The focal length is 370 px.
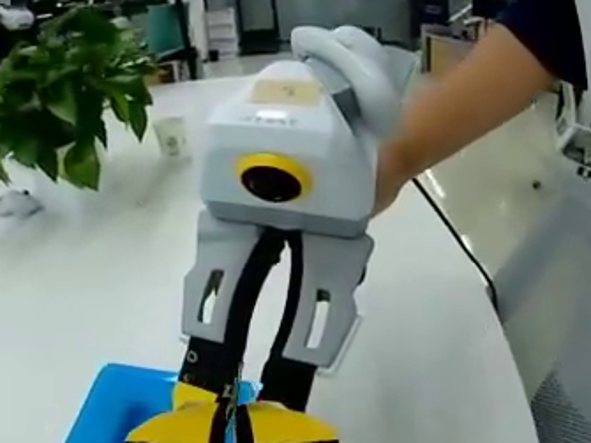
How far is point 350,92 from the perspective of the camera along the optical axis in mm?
140

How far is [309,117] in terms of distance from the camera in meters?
0.12

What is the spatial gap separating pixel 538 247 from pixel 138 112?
0.59m

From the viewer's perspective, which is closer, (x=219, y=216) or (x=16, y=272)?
(x=219, y=216)

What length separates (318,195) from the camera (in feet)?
0.46

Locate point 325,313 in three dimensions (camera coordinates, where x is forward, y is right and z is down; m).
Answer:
(0.164, 0.014, 0.041)

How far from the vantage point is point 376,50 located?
14.0 cm

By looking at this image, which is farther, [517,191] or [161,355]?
[517,191]

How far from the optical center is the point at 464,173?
2599mm

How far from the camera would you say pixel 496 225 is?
6.601ft

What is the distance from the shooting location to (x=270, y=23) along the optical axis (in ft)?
18.52

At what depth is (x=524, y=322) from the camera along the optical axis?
1.118 ft

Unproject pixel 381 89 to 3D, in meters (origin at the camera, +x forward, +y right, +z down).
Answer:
(0.136, 0.035, -0.051)

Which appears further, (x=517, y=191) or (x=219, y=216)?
(x=517, y=191)

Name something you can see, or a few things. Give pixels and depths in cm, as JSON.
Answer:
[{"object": "potted plant", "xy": [53, 94], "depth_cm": 39.6}]

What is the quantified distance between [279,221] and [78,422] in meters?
0.20

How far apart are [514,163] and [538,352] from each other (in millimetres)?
3038

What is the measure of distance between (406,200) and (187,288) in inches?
18.11
